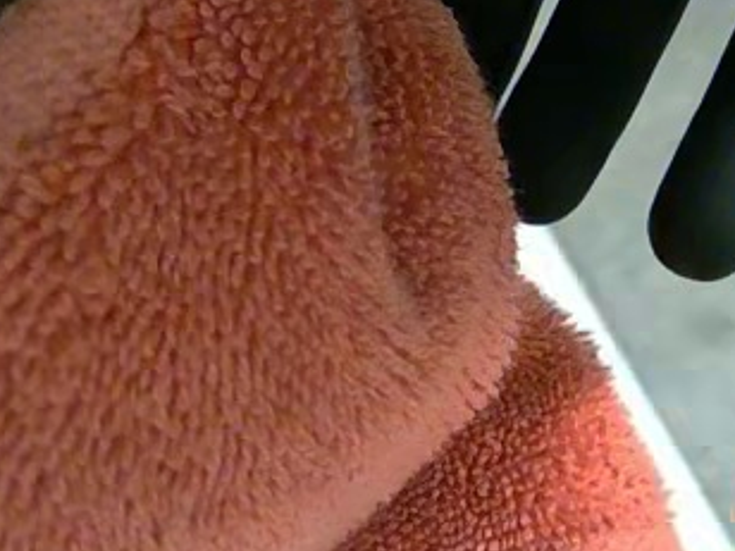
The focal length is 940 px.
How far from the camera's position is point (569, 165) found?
0.13m

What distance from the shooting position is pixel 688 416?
0.67m

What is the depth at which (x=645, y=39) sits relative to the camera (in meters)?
0.13

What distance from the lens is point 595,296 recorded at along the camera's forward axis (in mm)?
710

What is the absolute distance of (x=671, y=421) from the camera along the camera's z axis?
676mm

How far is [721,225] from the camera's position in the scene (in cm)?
11.9

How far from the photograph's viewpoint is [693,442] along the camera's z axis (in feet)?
2.19

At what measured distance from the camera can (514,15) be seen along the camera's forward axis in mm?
134

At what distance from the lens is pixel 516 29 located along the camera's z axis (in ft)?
0.44
